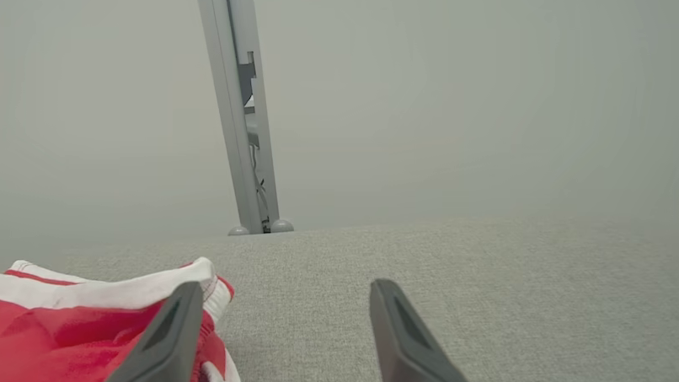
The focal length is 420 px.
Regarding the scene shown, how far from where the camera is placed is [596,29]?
0.633m

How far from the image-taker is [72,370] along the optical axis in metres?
0.149

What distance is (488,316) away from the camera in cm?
25.3

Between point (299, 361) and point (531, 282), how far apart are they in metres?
0.168

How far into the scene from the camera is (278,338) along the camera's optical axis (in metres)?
0.231

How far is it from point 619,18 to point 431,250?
1.623ft

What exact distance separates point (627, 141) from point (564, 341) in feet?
1.870

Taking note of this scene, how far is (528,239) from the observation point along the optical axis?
1.161ft

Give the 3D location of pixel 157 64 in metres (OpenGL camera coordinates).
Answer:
(-0.261, 0.181, -0.593)

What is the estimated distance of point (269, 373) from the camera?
0.670ft

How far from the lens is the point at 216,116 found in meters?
0.628

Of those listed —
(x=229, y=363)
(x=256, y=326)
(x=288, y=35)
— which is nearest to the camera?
(x=229, y=363)

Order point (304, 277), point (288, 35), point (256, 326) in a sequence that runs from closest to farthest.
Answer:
point (256, 326), point (304, 277), point (288, 35)

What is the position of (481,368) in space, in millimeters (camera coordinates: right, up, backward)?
(72, -91, -212)

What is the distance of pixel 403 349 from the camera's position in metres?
0.082

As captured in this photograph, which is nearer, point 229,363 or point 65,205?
point 229,363

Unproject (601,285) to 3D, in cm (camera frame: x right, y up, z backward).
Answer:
(16.8, -6.2, -28.6)

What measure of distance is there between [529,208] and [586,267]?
435 millimetres

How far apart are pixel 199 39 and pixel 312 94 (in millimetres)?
175

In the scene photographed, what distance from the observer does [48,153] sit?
61.5 cm

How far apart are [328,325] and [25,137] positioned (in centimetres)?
62.5

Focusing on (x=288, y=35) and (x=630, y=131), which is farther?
(x=630, y=131)

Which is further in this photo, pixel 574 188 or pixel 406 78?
pixel 574 188
